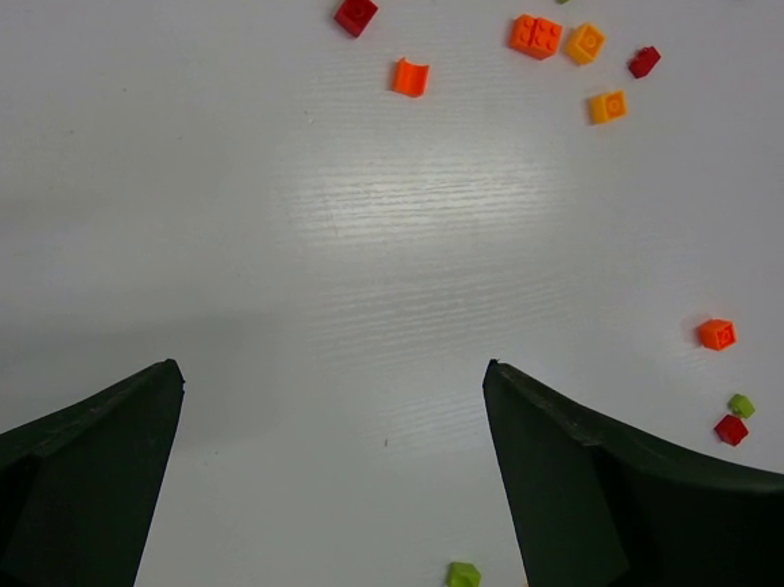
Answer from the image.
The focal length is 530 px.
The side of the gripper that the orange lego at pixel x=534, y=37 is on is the right.
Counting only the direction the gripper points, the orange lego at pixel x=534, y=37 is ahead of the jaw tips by 22.4 cm.
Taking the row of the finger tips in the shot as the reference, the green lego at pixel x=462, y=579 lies below it.
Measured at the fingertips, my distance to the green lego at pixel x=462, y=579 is 26.4 cm.
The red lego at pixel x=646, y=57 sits 32.2 cm from the camera.
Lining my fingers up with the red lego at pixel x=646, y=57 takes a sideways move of 18.7 cm right.
